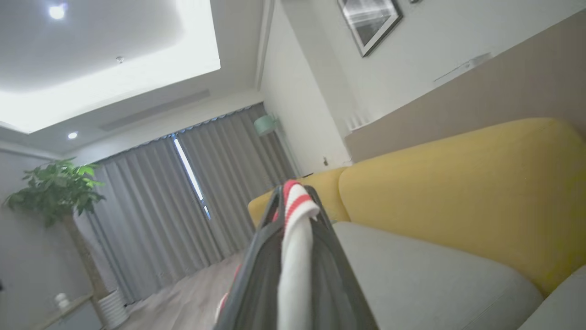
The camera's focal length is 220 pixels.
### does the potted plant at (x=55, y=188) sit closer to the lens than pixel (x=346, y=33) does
Nope.

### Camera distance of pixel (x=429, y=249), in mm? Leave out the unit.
802

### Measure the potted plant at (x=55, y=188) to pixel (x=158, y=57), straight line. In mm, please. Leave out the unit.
1748

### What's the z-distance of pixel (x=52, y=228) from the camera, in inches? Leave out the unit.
93.0

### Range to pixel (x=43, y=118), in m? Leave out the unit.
2.320

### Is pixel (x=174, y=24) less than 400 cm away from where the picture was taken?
Yep.

